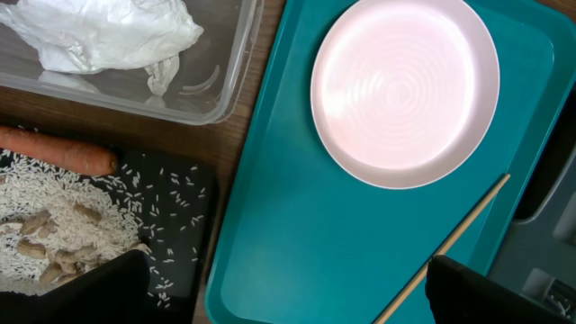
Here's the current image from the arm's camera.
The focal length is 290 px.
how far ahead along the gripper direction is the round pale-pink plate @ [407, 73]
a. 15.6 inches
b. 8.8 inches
b.
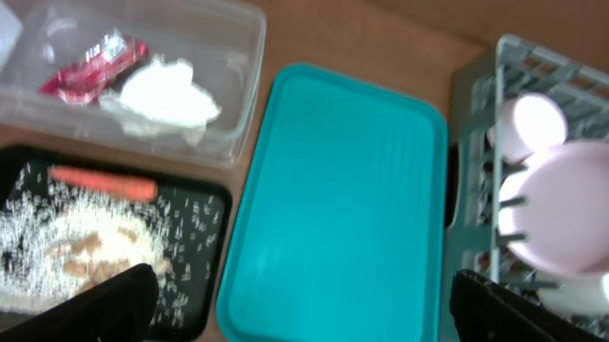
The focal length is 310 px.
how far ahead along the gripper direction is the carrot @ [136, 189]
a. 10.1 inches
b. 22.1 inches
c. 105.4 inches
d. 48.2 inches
a.
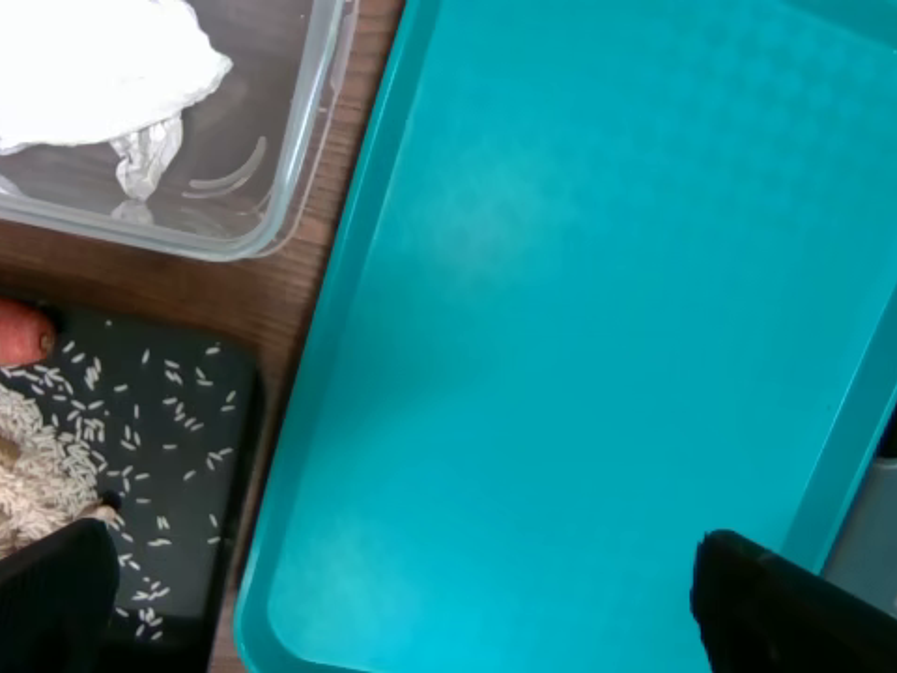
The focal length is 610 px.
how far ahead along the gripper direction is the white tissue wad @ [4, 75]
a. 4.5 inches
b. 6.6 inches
b.
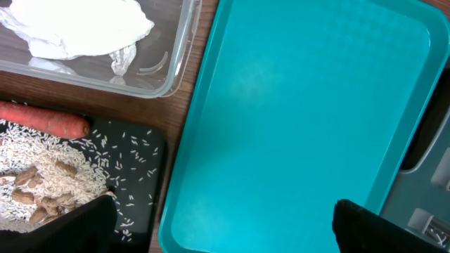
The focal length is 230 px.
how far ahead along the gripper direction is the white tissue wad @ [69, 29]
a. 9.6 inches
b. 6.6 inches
b.
